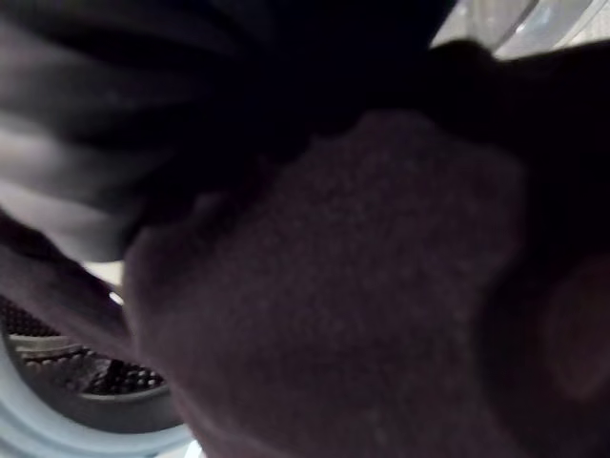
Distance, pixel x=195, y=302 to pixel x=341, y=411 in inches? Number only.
1.5

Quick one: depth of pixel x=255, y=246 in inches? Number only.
2.5

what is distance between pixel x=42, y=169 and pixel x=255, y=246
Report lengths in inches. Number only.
1.9

